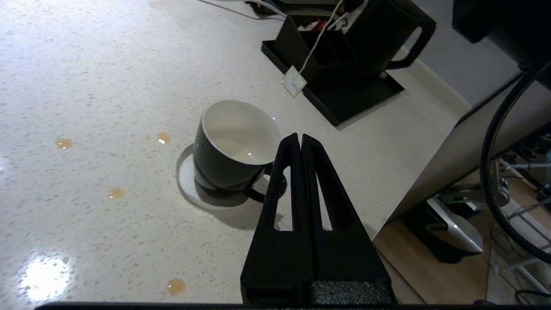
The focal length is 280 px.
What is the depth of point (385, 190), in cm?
49.1
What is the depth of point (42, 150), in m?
0.285
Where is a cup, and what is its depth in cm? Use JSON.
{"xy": [238, 138], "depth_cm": 34.8}
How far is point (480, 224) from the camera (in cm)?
206.2
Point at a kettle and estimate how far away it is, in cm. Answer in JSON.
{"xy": [389, 20], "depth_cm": 58.1}
